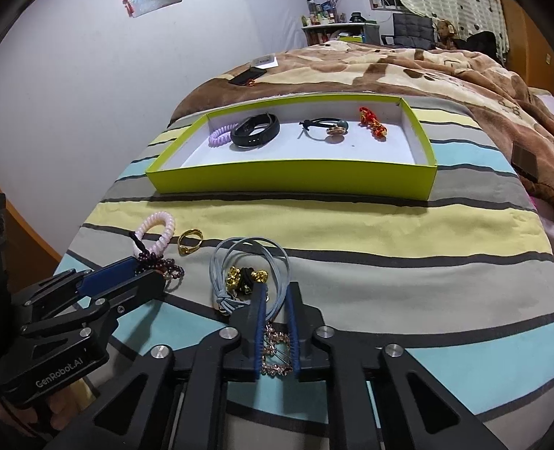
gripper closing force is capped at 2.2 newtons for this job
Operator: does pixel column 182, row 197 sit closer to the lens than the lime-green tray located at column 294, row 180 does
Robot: no
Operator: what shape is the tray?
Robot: it's rectangular.
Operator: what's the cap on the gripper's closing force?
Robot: 2.2 newtons
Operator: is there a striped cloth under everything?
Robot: yes, the surface is covered with a striped cloth.
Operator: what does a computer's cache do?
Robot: it keeps often-used data close by so it can be reached faster.
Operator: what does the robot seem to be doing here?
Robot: sorting small hair accessories into a tray
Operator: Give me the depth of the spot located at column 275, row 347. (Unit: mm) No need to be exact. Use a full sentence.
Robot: The camera is 106 mm from the spot located at column 275, row 347.
